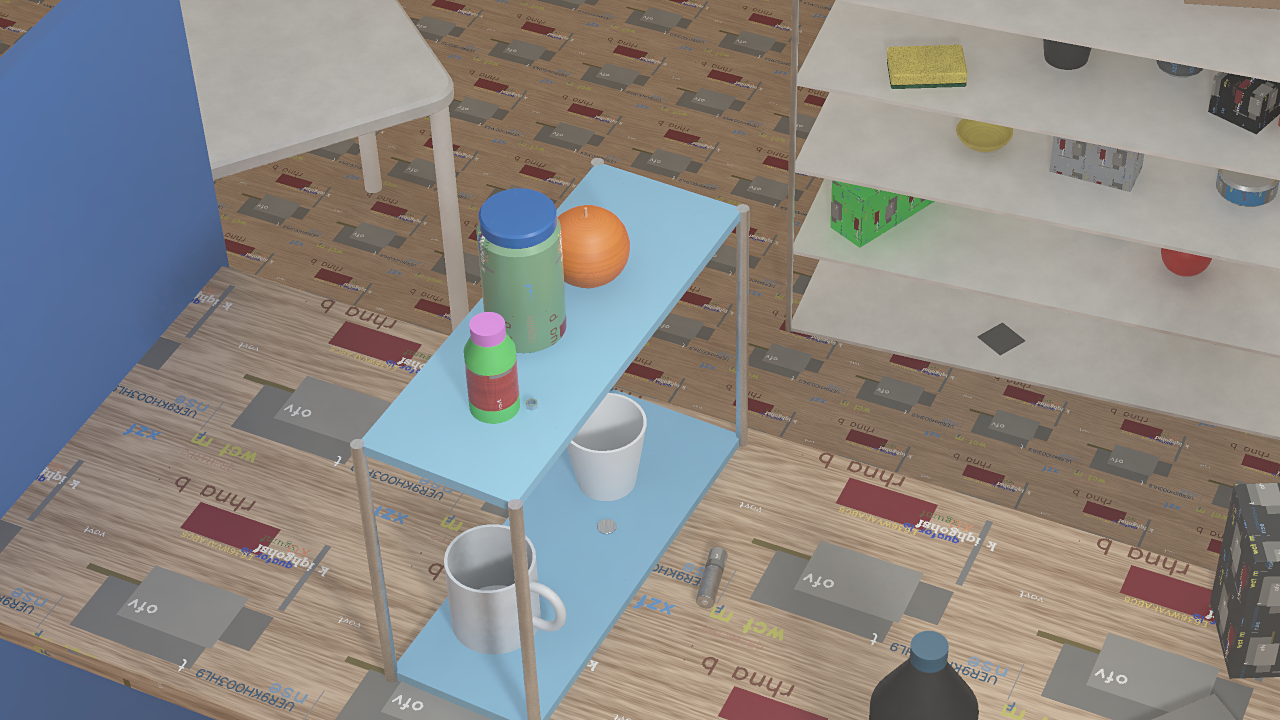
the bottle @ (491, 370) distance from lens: 6.9 ft.
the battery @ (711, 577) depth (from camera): 7.9 ft.
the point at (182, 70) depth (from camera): 8.5 ft.
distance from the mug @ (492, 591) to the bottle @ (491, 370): 0.9 ft.
